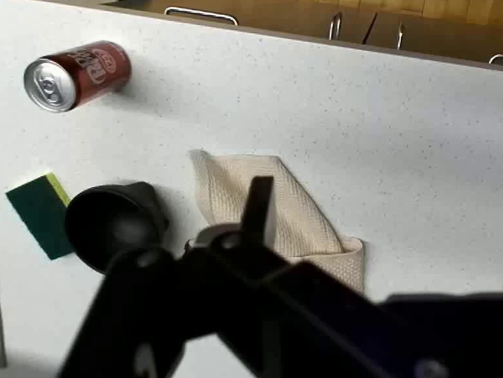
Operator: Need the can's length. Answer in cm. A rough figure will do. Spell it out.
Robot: eleven centimetres
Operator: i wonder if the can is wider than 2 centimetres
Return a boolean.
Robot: true
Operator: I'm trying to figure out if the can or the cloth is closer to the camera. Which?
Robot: the can
